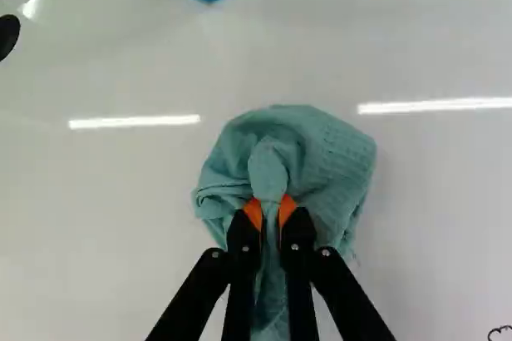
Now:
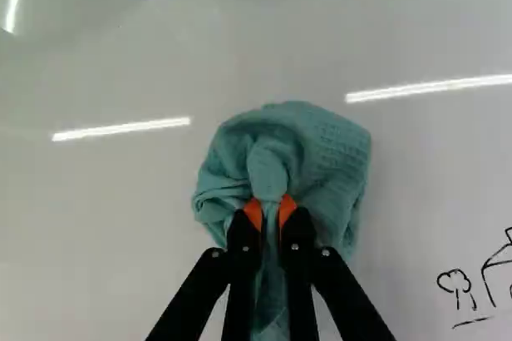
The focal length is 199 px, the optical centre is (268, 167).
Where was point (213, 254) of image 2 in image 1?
on the gripper
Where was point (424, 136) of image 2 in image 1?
[488, 187]
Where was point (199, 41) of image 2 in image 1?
[255, 64]
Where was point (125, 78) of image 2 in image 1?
[174, 96]
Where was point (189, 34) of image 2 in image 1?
[245, 56]
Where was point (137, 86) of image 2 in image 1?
[186, 105]
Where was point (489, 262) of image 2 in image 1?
out of view
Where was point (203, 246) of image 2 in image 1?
hidden
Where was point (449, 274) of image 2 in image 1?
[500, 330]
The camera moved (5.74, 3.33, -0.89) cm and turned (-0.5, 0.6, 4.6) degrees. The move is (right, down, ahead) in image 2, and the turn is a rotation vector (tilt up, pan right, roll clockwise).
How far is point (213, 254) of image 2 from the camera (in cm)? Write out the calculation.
Match in image 1: it moves with the camera, so can't triangulate
Depth by eye: about 12.2 cm
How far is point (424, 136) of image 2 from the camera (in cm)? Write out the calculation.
Match in image 1: (488, 187)
Lens distortion: too large to triangulate
Depth by eye: about 20.5 cm
